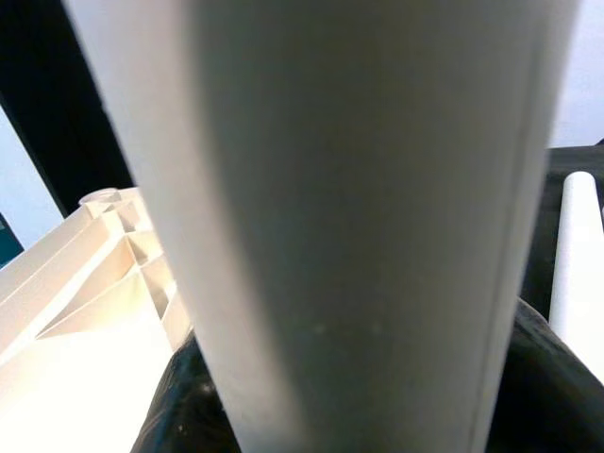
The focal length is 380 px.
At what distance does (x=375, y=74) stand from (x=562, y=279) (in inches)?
10.74

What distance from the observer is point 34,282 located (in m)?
0.283

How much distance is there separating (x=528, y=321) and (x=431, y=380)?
0.023 m

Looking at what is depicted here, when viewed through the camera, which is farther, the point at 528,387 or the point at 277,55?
the point at 528,387

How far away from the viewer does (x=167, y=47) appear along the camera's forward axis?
0.129ft

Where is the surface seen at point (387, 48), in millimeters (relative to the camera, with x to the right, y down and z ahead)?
(9, -17, 38)

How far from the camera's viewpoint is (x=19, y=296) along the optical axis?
0.875ft

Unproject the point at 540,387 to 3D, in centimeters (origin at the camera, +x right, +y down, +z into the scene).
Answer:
(3.8, 2.7, 6.2)

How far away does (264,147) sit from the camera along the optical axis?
4.1 cm

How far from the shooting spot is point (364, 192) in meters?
0.043

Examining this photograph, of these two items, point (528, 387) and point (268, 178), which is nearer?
point (268, 178)

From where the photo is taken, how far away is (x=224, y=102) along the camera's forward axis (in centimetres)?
4.0

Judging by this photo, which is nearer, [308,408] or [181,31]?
[181,31]

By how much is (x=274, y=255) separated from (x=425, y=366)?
0.091ft

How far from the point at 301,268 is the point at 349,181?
0.040 ft

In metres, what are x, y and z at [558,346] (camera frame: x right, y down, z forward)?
(0.042, 0.021, 0.063)

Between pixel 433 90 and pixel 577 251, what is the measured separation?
0.298 meters

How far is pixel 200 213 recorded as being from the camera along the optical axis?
4.7 centimetres

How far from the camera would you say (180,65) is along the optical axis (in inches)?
1.56

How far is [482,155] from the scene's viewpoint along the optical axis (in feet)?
0.149
